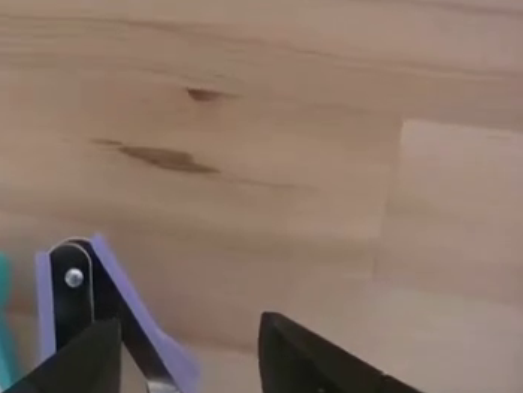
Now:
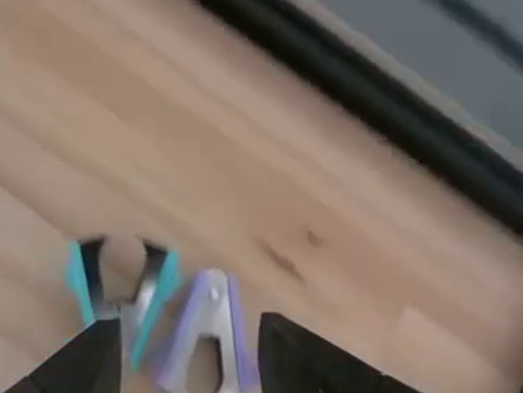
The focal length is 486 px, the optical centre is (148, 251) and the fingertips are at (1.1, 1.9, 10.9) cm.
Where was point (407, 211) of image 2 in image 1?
out of view
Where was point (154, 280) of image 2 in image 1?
out of view
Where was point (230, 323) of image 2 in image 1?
[123, 304]
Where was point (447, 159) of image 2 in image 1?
out of view
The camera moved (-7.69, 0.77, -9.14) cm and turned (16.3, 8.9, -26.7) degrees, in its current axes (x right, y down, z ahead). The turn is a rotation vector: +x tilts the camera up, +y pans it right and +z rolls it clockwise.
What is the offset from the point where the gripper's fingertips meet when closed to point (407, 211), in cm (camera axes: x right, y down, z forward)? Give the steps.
Match in image 1: out of view, so can't triangulate
Estimated depth ~ 23.9 cm
Right of the camera ~ 12.9 cm
Down from the camera ~ -2.0 cm
From the fingertips = (right, down, depth) - fingertips = (12.9, -2.0, 23.9) - (1.1, 1.9, 10.9) = (11.8, -3.9, 13.0) cm
If I closed now, would that point be between the fingertips? no
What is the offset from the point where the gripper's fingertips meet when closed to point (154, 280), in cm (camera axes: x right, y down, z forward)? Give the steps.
Match in image 1: out of view, so can't triangulate
Estimated depth ~ 20.4 cm
Right of the camera = (x - centre x) * depth / focal length = (154 - 148) * 20.4 / 486 = 0.3 cm
Down from the camera = (y - centre y) * depth / focal length = (280 - 251) * 20.4 / 486 = 1.2 cm
From the fingertips = (right, down, depth) - fingertips = (0.3, 1.2, 20.4) - (1.1, 1.9, 10.9) = (-0.8, -0.7, 9.5) cm
If I closed now, would that point be between the fingertips? no
